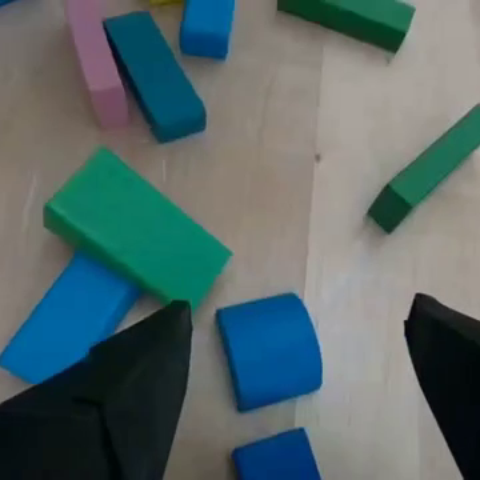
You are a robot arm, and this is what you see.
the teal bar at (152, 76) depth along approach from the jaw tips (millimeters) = 116
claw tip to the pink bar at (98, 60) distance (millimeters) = 146
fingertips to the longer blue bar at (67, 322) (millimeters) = 84
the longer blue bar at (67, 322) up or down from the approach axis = down
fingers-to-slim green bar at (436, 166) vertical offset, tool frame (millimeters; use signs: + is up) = 22
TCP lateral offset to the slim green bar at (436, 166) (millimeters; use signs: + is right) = 66
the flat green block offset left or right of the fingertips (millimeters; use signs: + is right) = -52
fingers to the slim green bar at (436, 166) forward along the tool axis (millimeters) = 90
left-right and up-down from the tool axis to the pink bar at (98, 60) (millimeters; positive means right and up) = [-80, 65]
